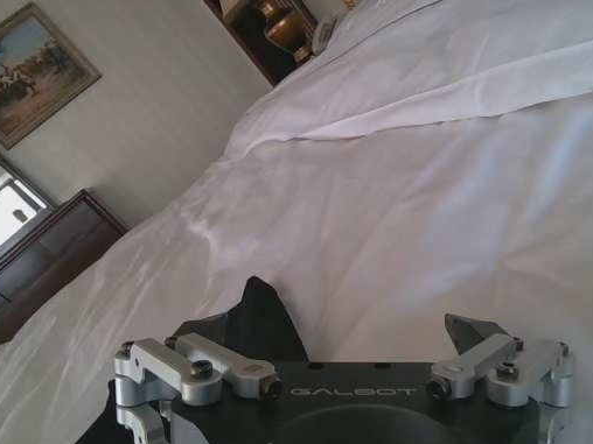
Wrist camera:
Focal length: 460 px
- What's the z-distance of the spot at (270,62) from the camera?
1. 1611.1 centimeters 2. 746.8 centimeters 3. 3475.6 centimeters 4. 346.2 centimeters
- 4
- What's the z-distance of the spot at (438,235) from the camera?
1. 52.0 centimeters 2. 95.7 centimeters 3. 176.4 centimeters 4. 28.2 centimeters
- 4
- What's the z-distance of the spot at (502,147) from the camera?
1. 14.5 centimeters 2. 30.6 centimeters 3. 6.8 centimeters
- 2
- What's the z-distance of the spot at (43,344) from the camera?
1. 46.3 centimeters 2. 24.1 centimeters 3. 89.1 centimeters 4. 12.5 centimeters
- 3
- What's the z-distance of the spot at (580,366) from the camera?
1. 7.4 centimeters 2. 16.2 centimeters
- 2
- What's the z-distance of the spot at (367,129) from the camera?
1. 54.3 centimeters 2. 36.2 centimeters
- 1
